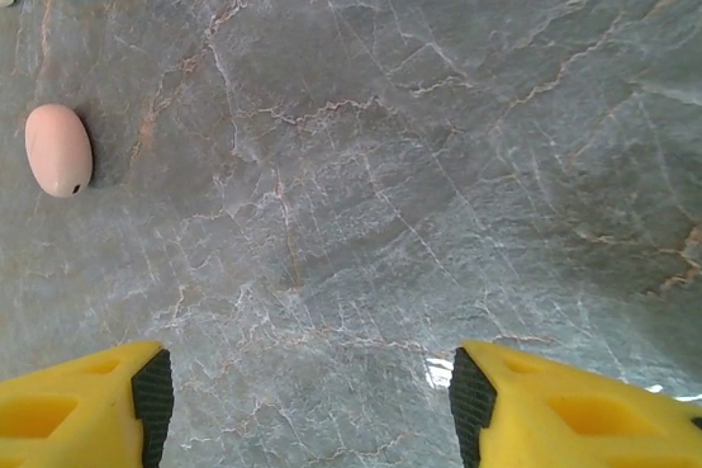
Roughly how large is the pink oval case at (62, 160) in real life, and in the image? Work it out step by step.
True size ≈ 4.8 cm
Edges: (46, 104), (72, 194)
Apparent size = √((72 − 46)² + (194 − 104)²) = 94 px
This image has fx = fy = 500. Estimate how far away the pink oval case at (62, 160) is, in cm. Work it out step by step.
Depth = focal length × true size ÷ apparent size = 500 × 4.8 ÷ 94 = 25.5 cm
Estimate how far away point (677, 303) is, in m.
0.092
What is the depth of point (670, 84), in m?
0.087
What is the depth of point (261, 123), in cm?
16.4
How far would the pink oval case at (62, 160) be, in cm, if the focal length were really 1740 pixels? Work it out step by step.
Depth = focal length × true size ÷ apparent size = 1740 × 4.8 ÷ 94 = 88.9 cm
